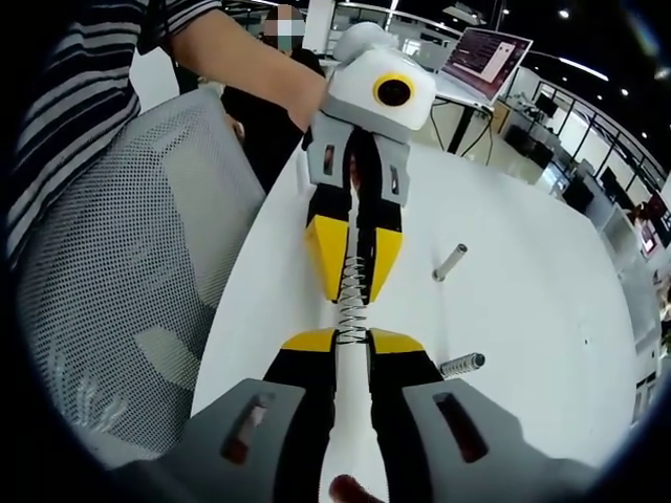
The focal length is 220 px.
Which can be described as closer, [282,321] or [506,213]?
[282,321]

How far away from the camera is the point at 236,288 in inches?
7.88

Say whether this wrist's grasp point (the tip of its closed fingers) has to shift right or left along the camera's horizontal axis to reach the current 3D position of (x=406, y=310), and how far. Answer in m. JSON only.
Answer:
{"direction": "right", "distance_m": 0.060}

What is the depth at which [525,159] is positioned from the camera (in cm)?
320.3

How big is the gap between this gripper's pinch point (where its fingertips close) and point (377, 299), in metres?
0.102

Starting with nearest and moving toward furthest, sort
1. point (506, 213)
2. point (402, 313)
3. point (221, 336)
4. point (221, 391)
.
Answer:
point (221, 391) → point (221, 336) → point (402, 313) → point (506, 213)

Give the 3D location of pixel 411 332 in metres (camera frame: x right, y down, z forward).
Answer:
(0.066, 0.093, 0.202)

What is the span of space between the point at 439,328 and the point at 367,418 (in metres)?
0.120

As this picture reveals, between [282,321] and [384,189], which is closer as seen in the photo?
[384,189]

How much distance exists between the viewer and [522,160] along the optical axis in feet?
10.029

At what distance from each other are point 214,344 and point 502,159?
12.326 feet

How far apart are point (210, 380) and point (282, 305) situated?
0.340 ft

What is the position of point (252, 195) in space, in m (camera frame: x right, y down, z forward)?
(-0.124, -0.060, 0.273)

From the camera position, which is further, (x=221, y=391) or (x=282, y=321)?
(x=282, y=321)

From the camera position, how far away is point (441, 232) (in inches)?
12.30

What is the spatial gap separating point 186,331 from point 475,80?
81.9cm

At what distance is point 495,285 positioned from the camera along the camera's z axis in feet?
0.856

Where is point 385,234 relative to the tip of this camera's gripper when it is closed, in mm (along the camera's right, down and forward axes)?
(22, -66, 20)

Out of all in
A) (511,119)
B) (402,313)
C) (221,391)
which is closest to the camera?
(221,391)

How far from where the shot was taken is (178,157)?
161mm

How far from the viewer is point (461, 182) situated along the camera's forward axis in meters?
0.435

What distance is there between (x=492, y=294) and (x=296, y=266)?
0.258 m

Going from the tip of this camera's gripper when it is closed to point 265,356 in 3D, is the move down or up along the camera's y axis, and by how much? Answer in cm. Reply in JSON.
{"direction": "down", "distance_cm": 3.9}

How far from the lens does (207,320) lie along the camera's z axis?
19.7 centimetres

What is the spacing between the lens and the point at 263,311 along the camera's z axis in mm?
192

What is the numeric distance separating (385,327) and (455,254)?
0.349 ft

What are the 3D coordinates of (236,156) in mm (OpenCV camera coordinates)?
(-134, -103, 236)
